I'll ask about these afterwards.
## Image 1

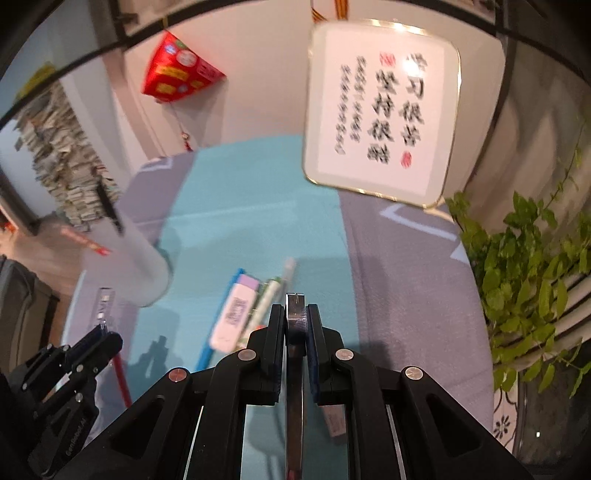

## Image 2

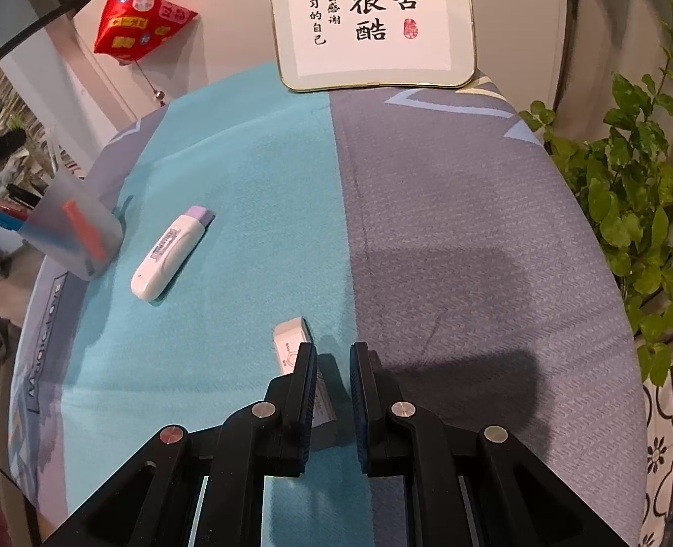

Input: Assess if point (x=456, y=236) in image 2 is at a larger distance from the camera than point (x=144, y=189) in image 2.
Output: No
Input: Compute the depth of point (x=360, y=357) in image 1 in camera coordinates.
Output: It's 7.6 cm away.
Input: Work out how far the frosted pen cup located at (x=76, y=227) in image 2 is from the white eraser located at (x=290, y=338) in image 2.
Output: Around 21.0 cm, point to point.
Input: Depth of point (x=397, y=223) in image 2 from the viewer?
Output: I'd say 16.6 cm.
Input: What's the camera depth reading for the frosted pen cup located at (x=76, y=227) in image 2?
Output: I'd estimate 18.1 cm.
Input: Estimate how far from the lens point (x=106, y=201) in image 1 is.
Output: I'd say 17.2 cm.
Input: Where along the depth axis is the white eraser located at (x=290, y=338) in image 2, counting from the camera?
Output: 13.7 cm, roughly.
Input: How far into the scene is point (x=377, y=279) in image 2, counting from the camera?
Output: The depth is 15.2 cm.
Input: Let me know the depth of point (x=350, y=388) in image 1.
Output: 6.5 cm or so.
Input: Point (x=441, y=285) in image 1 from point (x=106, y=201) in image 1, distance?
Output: Around 36.5 cm, point to point.
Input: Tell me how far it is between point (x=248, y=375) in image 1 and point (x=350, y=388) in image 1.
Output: Estimated: 3.6 cm.
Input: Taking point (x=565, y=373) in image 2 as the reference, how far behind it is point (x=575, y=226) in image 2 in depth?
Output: Looks like 3.2 cm.
